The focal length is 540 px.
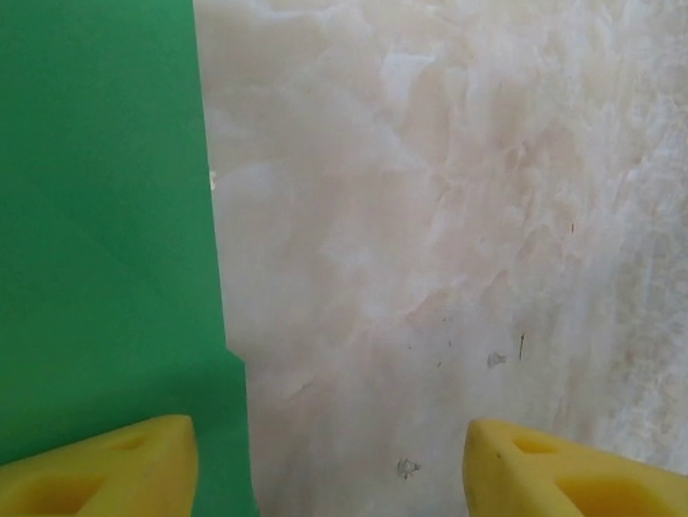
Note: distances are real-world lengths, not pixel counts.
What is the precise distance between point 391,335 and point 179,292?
65 millimetres

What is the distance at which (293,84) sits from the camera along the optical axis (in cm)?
10.6

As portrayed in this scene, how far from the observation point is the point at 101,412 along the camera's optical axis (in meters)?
0.085

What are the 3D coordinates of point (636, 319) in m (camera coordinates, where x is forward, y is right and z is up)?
(0.315, 0.169, -0.035)

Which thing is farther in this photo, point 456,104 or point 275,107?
point 456,104

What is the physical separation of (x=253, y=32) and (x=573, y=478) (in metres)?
0.088

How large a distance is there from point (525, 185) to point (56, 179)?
15.4 centimetres

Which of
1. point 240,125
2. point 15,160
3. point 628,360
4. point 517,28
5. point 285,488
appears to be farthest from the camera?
point 628,360

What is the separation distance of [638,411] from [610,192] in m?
0.167

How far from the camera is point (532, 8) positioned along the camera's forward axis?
0.578 ft

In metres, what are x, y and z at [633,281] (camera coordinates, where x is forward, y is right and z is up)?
(0.301, 0.160, -0.012)

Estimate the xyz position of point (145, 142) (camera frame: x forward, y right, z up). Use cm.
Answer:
(8.5, -3.2, 1.8)

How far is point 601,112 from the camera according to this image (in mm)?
232

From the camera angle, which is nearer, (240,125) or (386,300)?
(240,125)

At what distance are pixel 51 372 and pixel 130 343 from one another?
13 mm

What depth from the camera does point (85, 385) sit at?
8.3 centimetres

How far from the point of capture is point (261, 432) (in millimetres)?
112

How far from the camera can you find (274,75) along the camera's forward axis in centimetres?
10.2

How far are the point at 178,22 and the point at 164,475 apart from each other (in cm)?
7.1

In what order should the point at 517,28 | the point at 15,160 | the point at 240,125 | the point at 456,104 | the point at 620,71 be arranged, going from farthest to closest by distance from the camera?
the point at 620,71
the point at 517,28
the point at 456,104
the point at 240,125
the point at 15,160

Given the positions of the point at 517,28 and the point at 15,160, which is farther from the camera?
the point at 517,28

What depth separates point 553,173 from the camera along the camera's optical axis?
0.203m

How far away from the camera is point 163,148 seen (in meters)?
0.087
